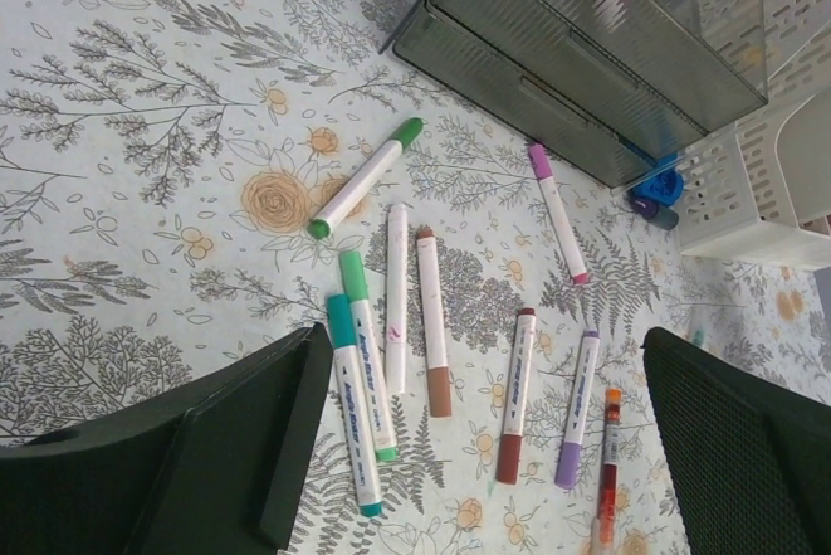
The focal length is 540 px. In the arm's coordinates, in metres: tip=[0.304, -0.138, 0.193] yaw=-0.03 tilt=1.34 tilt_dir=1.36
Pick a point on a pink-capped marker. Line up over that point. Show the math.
Pink-capped marker: pixel (538, 157)
Going straight down, the gripper lands at: (279, 409)
Error right in the picture ≈ 0.177 m
Error up in the picture ≈ 0.222 m
Picture right, in the arm's axes = (cos(yaw), sin(yaw)) = (cos(-0.03), sin(-0.03)) = (1.000, -0.030)
Picture up, in the arm's axes = (-sin(yaw), cos(yaw)) = (0.030, 1.000)
Move = error right × picture right + error up × picture up = 0.177 × (1.000, -0.030) + 0.222 × (0.030, 1.000) = (0.184, 0.217) m
New position = tip + move = (0.304, -0.138) + (0.184, 0.217) = (0.488, 0.079) m
Distance to move = √(0.184² + 0.217²) = 0.285 m
Already lined up (within 0.02 m)? 0.285 ≥ 0.02, so no
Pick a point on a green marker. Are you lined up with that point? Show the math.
Green marker: pixel (342, 203)
Going straight down, the gripper lands at: (279, 409)
Error right in the picture ≈ 0.015 m
Error up in the picture ≈ 0.124 m
Picture right, in the arm's axes = (cos(yaw), sin(yaw)) = (cos(-0.03), sin(-0.03)) = (1.000, -0.030)
Picture up, in the arm's axes = (-sin(yaw), cos(yaw)) = (0.030, 1.000)
Move = error right × picture right + error up × picture up = 0.015 × (1.000, -0.030) + 0.124 × (0.030, 1.000) = (0.019, 0.124) m
New position = tip + move = (0.304, -0.138) + (0.019, 0.124) = (0.323, -0.014) m
Distance to move = √(0.019² + 0.124²) = 0.125 m
Lined up (within 0.02 m)? 0.125 ≥ 0.02, so no
